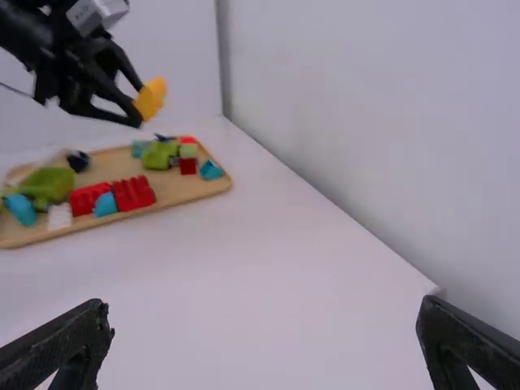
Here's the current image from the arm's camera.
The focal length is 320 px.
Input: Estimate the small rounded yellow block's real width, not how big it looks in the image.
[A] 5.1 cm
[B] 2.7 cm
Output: [B] 2.7 cm
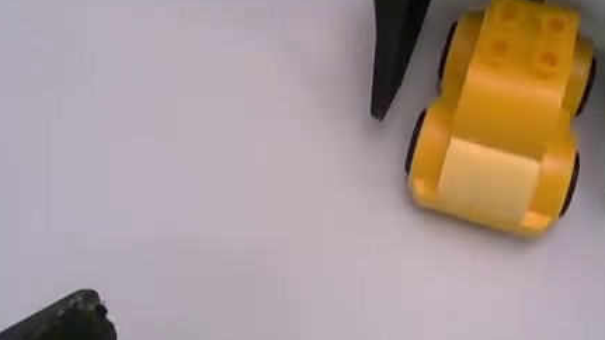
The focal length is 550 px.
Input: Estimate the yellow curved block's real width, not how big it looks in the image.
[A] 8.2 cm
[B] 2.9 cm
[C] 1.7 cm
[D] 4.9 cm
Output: [D] 4.9 cm
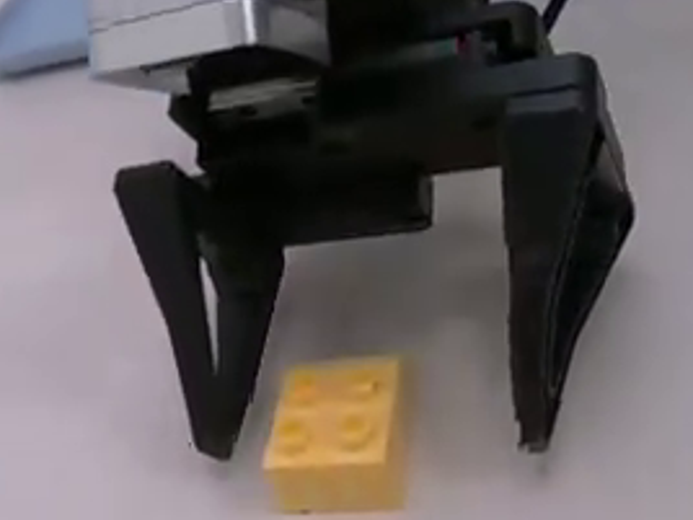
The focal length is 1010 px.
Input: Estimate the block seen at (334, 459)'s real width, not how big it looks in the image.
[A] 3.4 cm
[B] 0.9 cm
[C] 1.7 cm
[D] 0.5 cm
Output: [A] 3.4 cm
